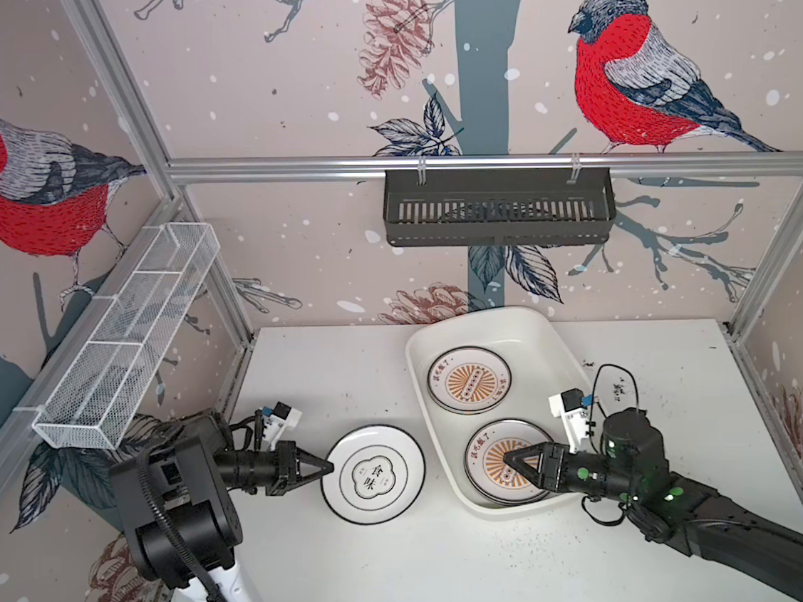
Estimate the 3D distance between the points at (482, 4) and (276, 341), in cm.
81.8
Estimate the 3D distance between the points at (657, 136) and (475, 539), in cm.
79.5
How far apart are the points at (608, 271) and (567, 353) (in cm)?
24.3
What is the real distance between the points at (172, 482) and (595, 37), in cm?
87.8
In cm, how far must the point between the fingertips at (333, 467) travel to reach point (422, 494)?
16.6
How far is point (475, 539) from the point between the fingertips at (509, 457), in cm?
21.1
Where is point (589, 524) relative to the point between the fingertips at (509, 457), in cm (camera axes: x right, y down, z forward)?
15.7, 14.3, 14.3
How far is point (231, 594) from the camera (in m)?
0.566
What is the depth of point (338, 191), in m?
1.013
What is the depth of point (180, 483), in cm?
57.0
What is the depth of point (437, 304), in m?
1.228
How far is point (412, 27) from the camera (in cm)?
80.9
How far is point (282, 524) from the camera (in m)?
0.875
